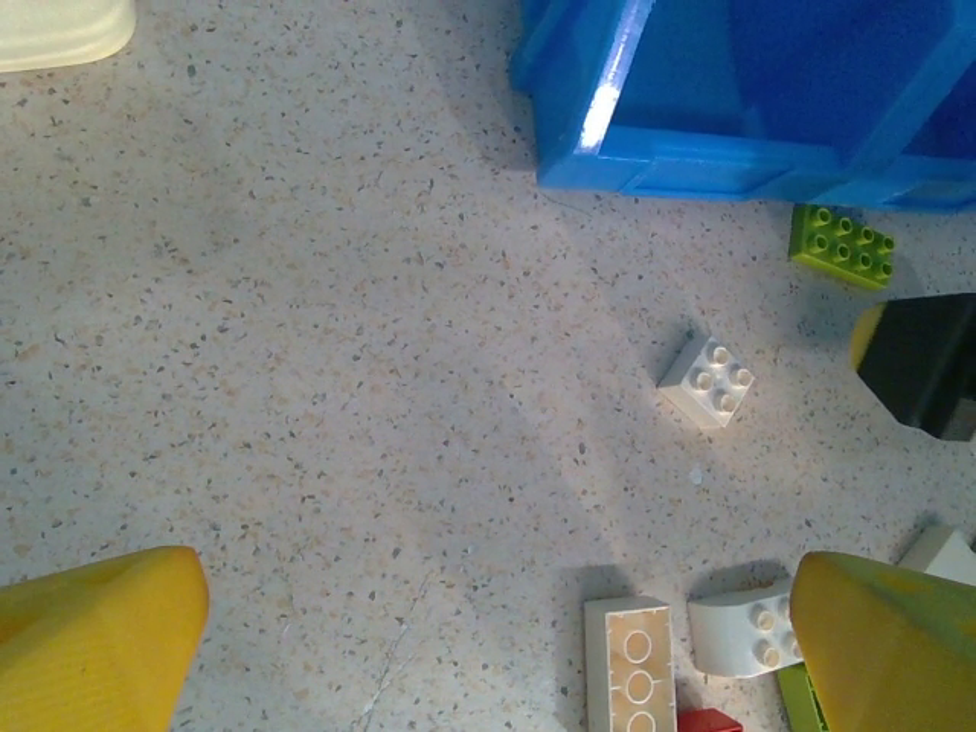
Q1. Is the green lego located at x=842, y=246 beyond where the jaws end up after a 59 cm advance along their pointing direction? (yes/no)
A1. No

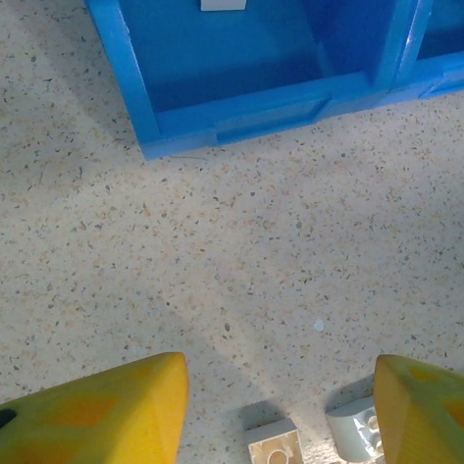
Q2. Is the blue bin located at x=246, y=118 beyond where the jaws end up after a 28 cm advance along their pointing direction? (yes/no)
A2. No

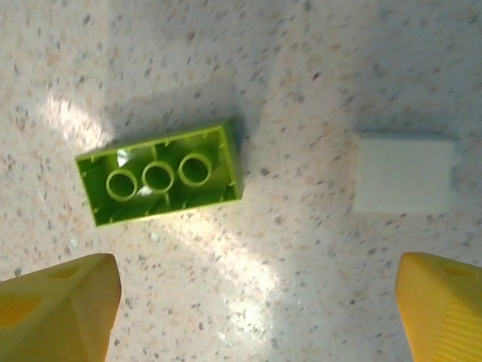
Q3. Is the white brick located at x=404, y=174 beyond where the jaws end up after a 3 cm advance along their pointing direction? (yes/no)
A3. Yes

